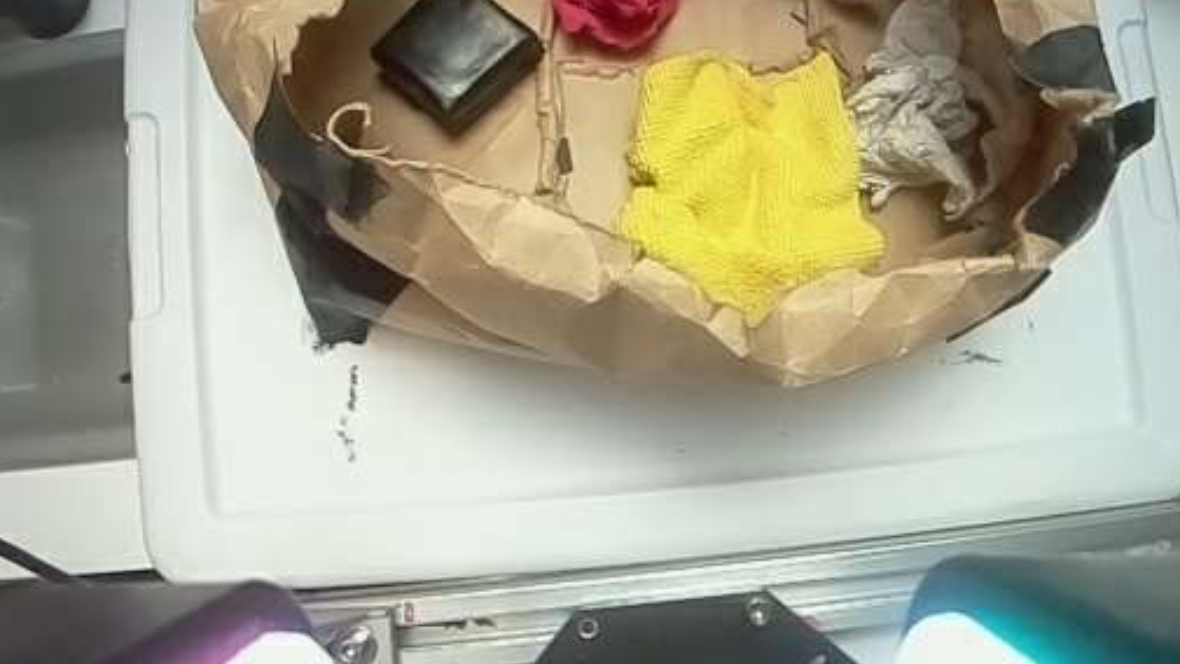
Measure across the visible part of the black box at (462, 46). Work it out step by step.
Actual size ≈ 4.8 cm
Edge pixels: (411, 98), (502, 8)
Size in the image = √((502 - 411)² + (98 - 8)²) = 128 px
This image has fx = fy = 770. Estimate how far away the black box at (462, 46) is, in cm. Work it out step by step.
Distance from the camera = focal length · actual size / size in the image = 770 · 4.8 / 128 = 28.9 cm
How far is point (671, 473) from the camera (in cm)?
28.9
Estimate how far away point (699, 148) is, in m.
0.278
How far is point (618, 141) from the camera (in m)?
0.302
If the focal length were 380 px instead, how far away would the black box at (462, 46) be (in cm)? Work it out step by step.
Distance from the camera = focal length · actual size / size in the image = 380 · 4.8 / 128 = 14.2 cm
